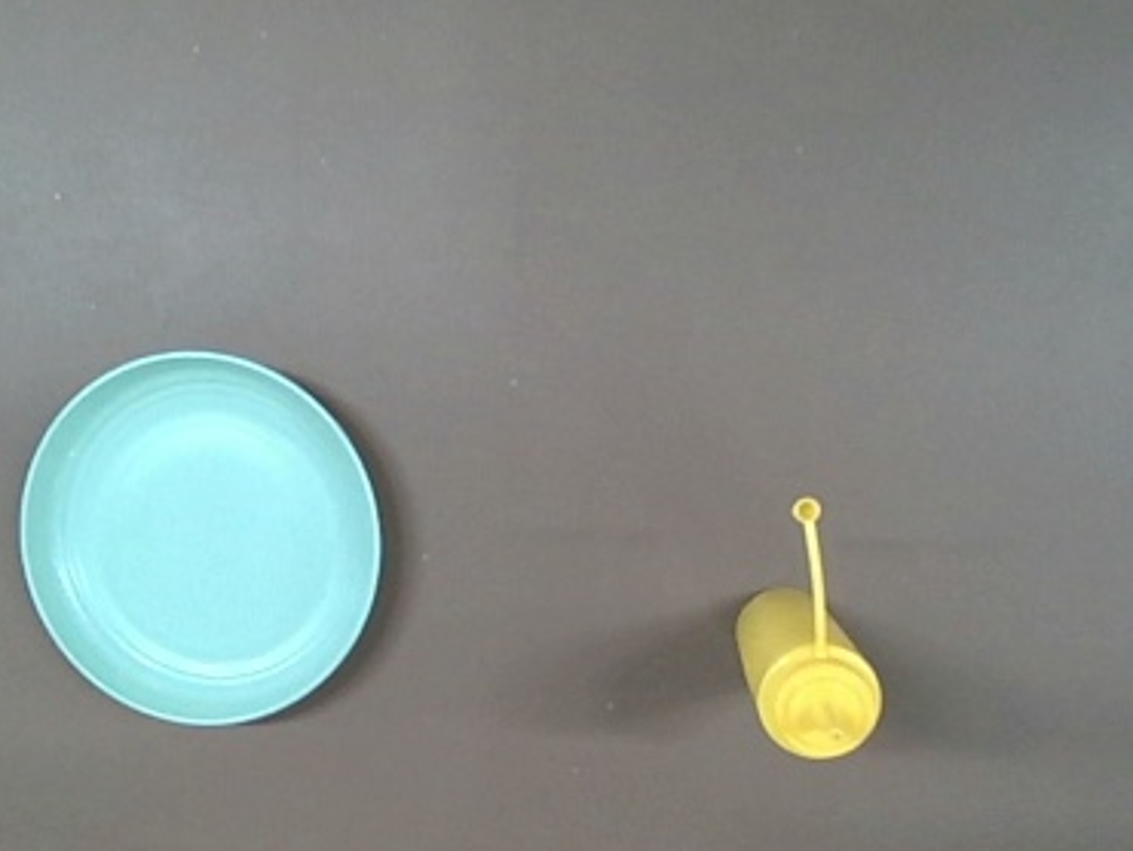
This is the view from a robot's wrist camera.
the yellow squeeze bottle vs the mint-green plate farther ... the mint-green plate
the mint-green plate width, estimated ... 19.7 centimetres
